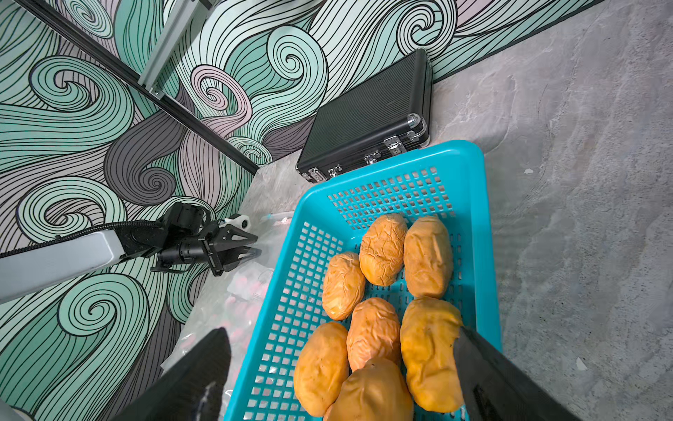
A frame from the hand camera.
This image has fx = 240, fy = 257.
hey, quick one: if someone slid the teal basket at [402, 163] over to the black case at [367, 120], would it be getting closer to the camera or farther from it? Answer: farther
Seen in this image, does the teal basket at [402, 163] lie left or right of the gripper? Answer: right
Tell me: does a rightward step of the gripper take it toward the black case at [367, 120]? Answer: yes
